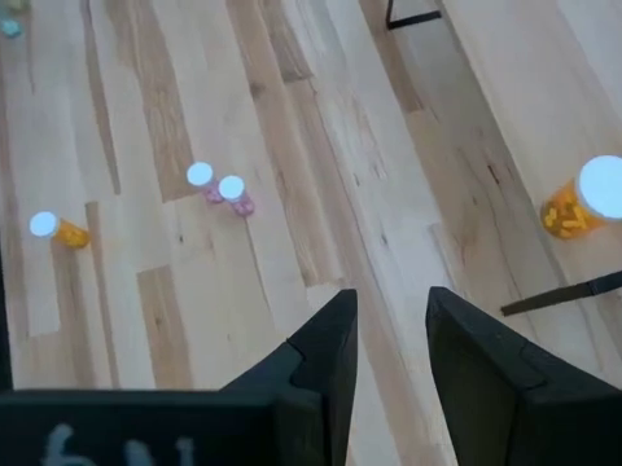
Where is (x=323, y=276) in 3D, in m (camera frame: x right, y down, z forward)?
(0.015, 0.048, 0.473)

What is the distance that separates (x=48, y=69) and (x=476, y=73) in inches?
21.05

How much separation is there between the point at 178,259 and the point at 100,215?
10.9 centimetres

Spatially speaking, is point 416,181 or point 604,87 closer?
point 604,87

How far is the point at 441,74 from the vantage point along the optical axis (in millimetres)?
534

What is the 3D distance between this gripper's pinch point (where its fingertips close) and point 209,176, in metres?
0.372

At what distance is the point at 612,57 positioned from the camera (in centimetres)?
35.9

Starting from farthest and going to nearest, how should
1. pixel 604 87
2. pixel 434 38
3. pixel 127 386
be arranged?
pixel 434 38
pixel 127 386
pixel 604 87

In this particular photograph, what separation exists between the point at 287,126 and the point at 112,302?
0.934ft

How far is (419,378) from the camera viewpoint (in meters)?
0.433

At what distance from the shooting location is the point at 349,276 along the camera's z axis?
0.470 metres

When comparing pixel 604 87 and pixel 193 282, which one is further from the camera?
pixel 193 282

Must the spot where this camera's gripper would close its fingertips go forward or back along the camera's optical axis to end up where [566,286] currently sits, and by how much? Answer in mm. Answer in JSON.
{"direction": "forward", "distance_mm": 201}

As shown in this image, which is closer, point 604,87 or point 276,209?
point 604,87

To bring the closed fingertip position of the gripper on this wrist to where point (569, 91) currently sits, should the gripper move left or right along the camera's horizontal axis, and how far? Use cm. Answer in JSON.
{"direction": "right", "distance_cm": 20.9}

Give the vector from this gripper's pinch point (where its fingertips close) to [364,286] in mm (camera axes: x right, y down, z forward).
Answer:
(39, 41, 358)

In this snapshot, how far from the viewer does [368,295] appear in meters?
0.462

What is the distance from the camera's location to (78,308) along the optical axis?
0.484m

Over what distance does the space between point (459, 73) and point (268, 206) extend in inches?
11.92

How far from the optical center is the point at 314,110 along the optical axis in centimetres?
53.2

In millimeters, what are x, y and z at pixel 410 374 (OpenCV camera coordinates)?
(105, 150, 435)

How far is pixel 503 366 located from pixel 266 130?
1.630 feet

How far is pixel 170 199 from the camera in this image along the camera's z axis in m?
0.512

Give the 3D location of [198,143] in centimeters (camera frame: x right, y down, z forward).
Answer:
(-13.5, -11.0, 53.0)

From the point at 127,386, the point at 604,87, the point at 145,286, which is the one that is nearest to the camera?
the point at 604,87

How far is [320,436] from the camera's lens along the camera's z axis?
5.6cm

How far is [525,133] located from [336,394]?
349mm
